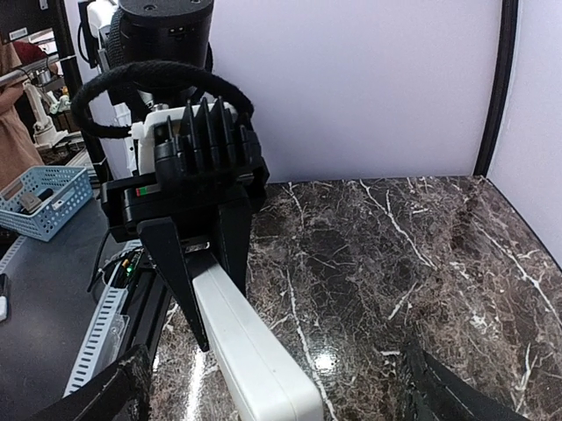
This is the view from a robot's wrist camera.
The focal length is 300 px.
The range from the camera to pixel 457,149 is 672 millimeters.
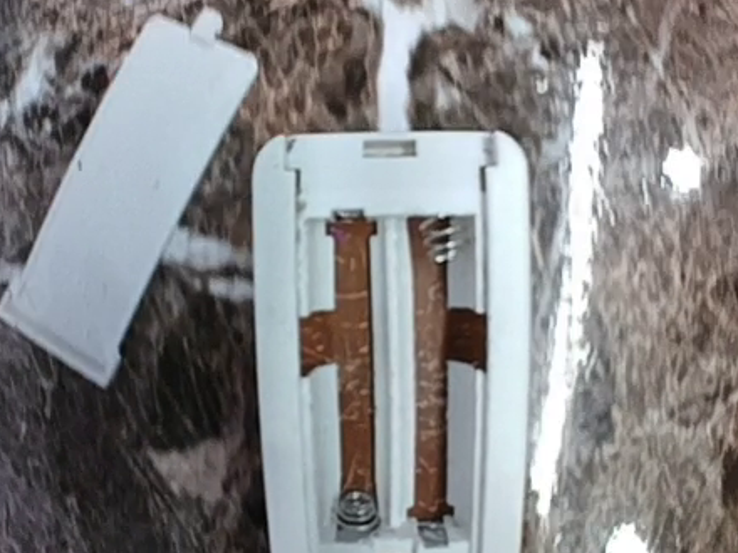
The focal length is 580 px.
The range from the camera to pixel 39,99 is 94 millimeters.
